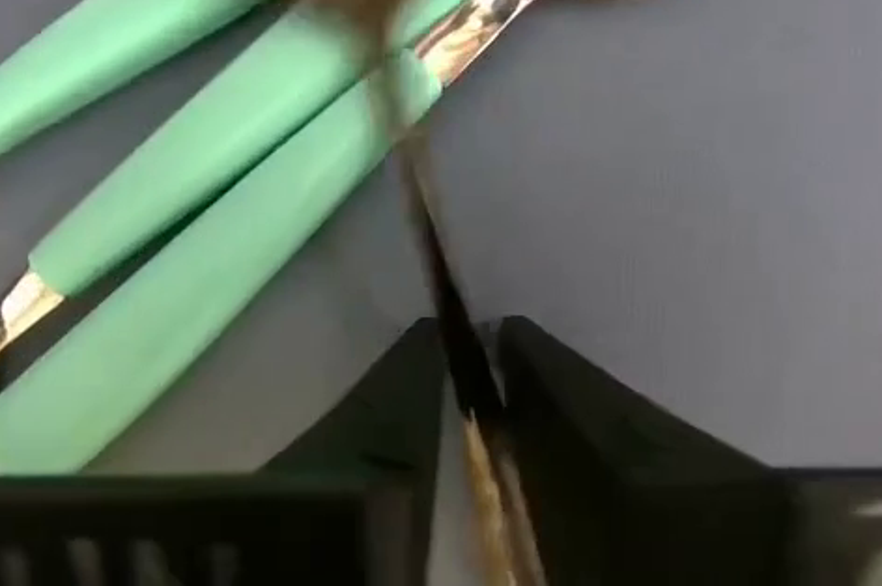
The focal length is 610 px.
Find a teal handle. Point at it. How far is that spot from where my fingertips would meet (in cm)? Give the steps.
Where the fingertips would meet: at (485, 355), depth ~ 10.9 cm
Teal handle: at (83, 392), depth ~ 9.5 cm
Ahead = object depth - fingertip depth = 9.5 - 10.9 = -1.4 cm
Right of the fingertips ~ -6.4 cm
Down from the fingertips ~ 0.4 cm
Straight-line distance = sqrt(ahead**2 + right**2 + down**2) = sqrt((-1.4)**2 + (-6.4)**2 + 0.4**2) = 6.6 cm
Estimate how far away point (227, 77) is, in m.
0.10
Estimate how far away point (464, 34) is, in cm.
9.6
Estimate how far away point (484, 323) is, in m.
0.10
